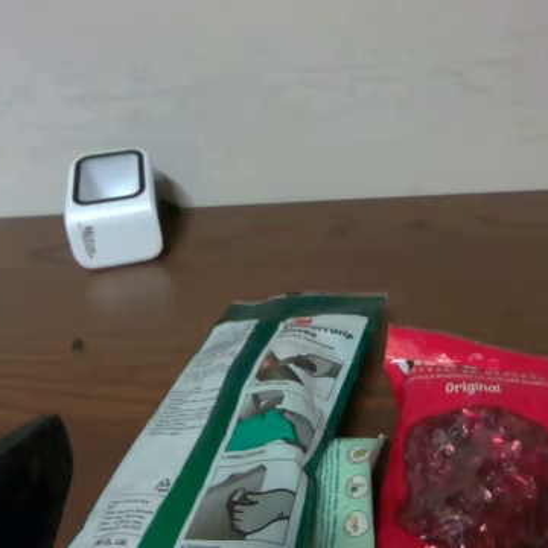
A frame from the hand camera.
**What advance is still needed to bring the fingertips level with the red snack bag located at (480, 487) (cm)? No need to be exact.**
10 cm

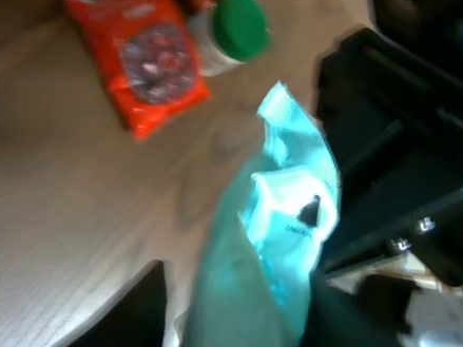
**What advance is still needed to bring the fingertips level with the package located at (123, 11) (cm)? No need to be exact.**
26 cm

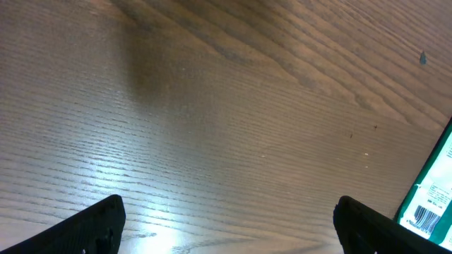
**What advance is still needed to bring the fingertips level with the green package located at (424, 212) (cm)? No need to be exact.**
17 cm

